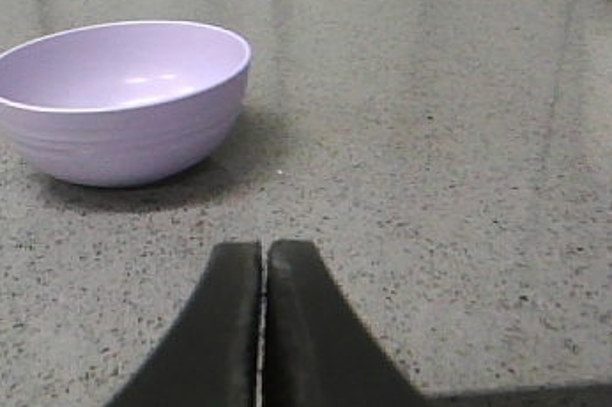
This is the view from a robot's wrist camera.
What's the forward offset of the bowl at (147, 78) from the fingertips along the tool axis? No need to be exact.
Roughly 14 inches.
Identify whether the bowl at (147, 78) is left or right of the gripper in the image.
For the bowl at (147, 78), it's left.
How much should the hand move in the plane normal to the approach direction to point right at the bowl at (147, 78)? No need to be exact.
Move the gripper 2 inches to the left and 4 inches down.
